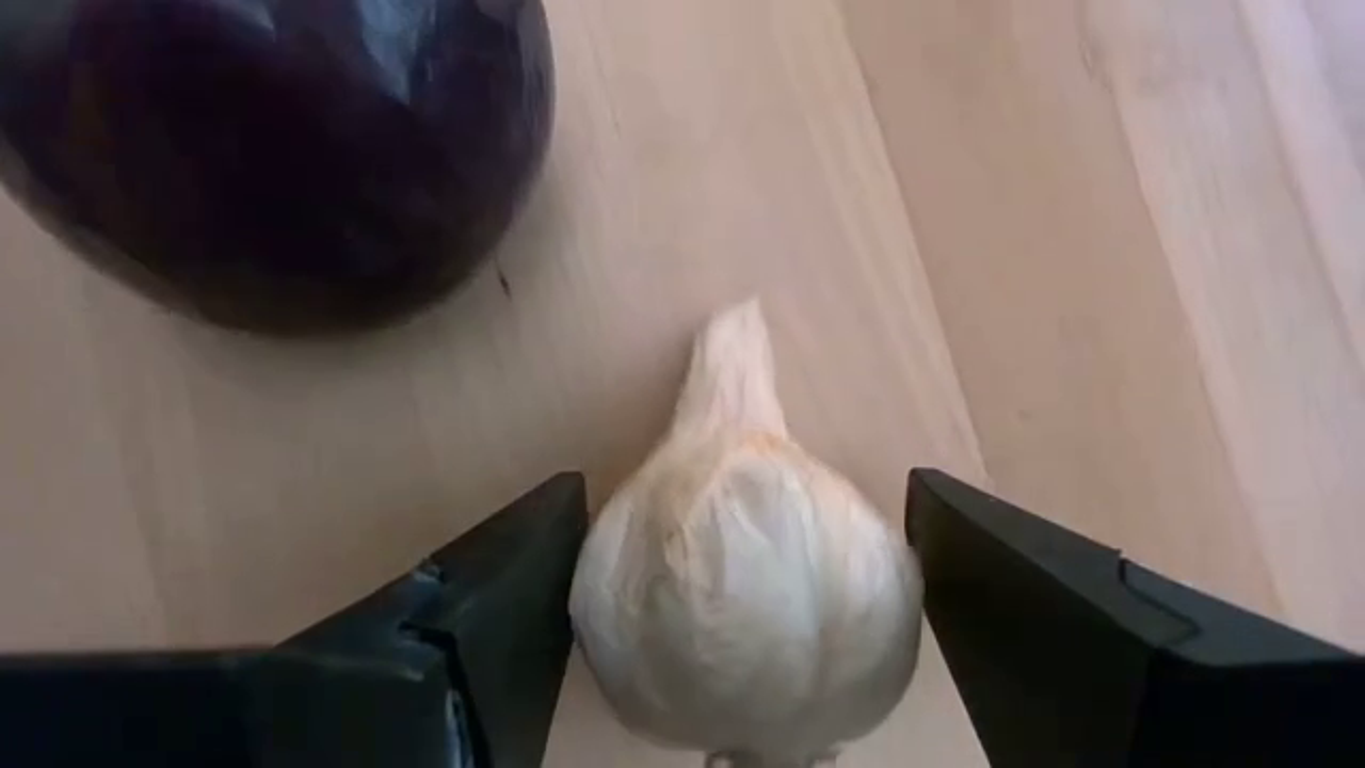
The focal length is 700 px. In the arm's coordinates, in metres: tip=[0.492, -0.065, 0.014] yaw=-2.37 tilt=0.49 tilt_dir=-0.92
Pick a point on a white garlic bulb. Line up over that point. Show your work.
White garlic bulb: pixel (743, 574)
Where the gripper would land: (748, 506)
Offset right in the picture ≈ -0.004 m
Offset up in the picture ≈ -0.007 m
Picture right, in the arm's axes = (cos(yaw), sin(yaw)) = (cos(-2.37), sin(-2.37)) = (-0.717, -0.697)
Picture up, in the arm's axes = (-sin(yaw), cos(yaw)) = (0.697, -0.717)
Move = offset right · picture right + offset up · picture up = -0.004 · (-0.717, -0.697) + (-0.007) · (0.697, -0.717) = (-0.002, 0.008) m
Target = tip + move = (0.492, -0.065) + (-0.002, 0.008) = (0.490, -0.057) m
Distance to move = √((-0.002)² + 0.008²) = 0.008 m
Lined up to begin with (within 0.02 m)? 0.008 < 0.02, so yes
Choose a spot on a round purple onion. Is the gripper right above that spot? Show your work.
Round purple onion: pixel (269, 139)
Where the gripper would land: (748, 506)
Offset right in the picture ≈ -0.056 m
Offset up in the picture ≈ 0.040 m
Picture right, in the arm's axes = (cos(yaw), sin(yaw)) = (cos(-2.37), sin(-2.37)) = (-0.717, -0.697)
Picture up, in the arm's axes = (-sin(yaw), cos(yaw)) = (0.697, -0.717)
Move = offset right · picture right + offset up · picture up = -0.056 · (-0.717, -0.697) + 0.040 · (0.697, -0.717) = (0.068, 0.010) m
Target = tip + move = (0.492, -0.065) + (0.068, 0.010) = (0.560, -0.055) m
Distance to move = √(0.068² + 0.010²) = 0.069 m
Lined up (within 0.02 m)? 0.069 ≥ 0.02, so no
